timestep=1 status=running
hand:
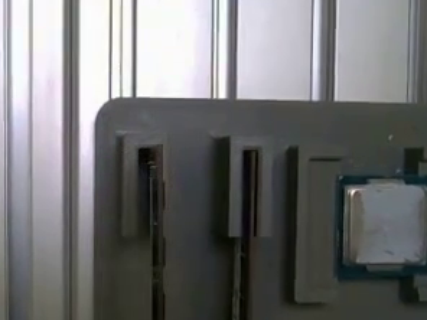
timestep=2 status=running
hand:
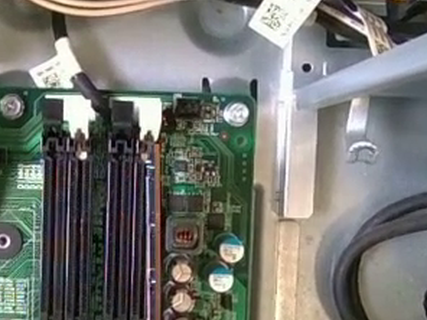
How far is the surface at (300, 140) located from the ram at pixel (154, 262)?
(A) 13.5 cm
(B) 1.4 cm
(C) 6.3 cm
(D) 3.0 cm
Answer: C
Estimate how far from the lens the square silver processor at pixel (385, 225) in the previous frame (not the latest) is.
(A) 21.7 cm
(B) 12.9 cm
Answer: A
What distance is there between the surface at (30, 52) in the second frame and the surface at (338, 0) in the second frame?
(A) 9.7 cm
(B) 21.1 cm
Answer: A
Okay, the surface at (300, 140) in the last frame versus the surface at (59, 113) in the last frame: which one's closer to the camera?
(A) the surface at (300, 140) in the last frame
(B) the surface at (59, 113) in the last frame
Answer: B
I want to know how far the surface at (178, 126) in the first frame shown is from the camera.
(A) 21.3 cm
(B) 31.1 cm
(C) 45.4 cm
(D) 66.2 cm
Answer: A
